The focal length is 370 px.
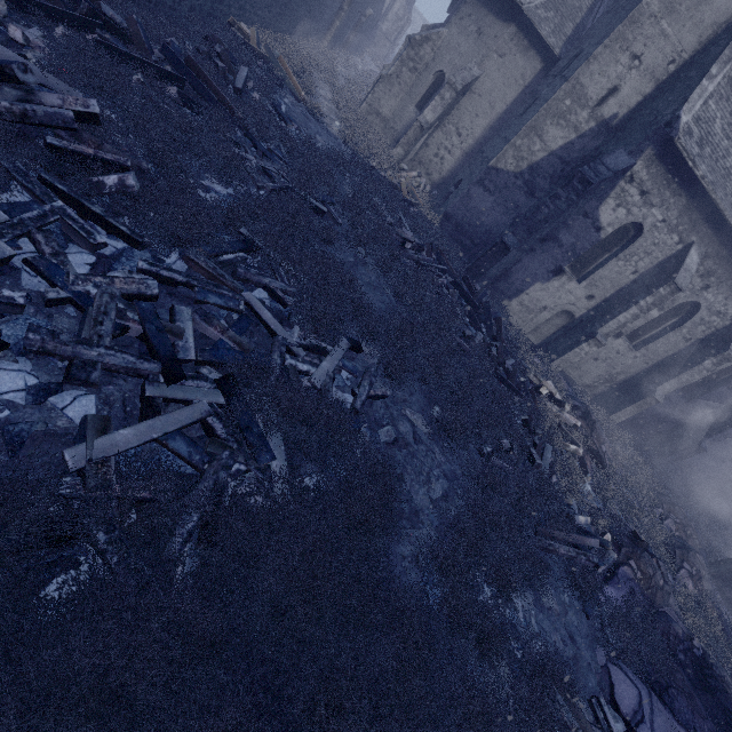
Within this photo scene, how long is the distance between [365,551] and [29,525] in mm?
3090

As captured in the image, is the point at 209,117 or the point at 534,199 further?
the point at 534,199

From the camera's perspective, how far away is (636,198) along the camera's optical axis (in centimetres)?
1216

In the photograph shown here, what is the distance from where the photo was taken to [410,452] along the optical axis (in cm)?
626

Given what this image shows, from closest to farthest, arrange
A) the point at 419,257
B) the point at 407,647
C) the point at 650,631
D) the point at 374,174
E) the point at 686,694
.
the point at 407,647, the point at 686,694, the point at 650,631, the point at 419,257, the point at 374,174

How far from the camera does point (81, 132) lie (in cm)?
508

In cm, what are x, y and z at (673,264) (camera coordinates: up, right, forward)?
(354, 1075, 1281)

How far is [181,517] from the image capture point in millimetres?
3359

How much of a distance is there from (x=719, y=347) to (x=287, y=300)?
56.0 feet

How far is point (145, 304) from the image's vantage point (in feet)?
14.3

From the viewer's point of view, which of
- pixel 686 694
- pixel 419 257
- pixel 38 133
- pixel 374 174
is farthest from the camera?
pixel 374 174

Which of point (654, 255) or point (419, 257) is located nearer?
point (419, 257)

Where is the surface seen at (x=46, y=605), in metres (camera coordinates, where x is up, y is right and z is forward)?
(-1.67, -2.23, 2.56)

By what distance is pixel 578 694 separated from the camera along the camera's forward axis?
5555mm

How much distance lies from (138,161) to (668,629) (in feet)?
44.1

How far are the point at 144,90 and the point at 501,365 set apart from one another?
10302mm

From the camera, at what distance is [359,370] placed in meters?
6.63

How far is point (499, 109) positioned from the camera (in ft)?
53.8

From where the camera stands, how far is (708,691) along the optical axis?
7.28 metres

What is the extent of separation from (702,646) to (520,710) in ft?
24.3

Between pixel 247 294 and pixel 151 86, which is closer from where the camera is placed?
pixel 247 294

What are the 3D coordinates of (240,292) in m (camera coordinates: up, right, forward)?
(1.13, -1.91, 5.59)

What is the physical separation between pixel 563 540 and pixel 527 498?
136 centimetres
